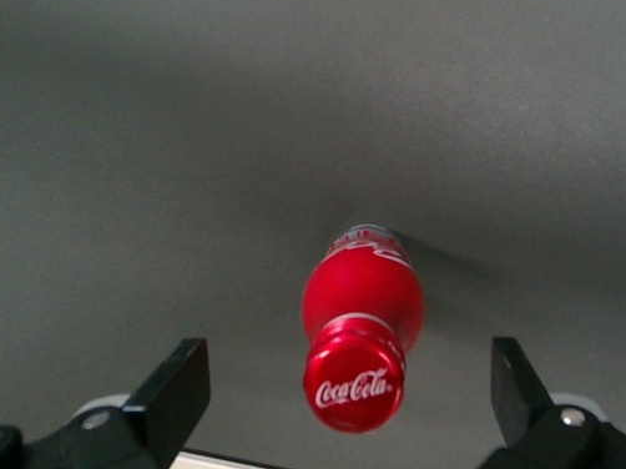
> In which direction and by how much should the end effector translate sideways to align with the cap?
Around 0.4 centimeters to the right.
